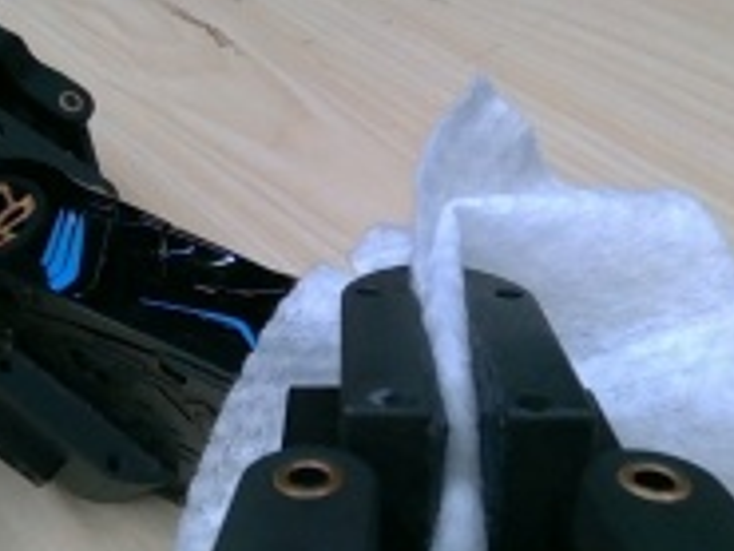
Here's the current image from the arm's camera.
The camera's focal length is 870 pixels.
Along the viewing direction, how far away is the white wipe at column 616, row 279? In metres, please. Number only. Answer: 0.133
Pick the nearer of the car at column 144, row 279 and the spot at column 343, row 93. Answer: car at column 144, row 279
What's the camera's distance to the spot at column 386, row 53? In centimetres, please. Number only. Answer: 31.3
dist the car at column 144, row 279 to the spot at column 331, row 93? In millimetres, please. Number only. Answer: 156
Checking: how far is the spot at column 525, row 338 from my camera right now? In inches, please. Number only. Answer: 3.4
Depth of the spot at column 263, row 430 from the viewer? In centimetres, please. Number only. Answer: 9.7
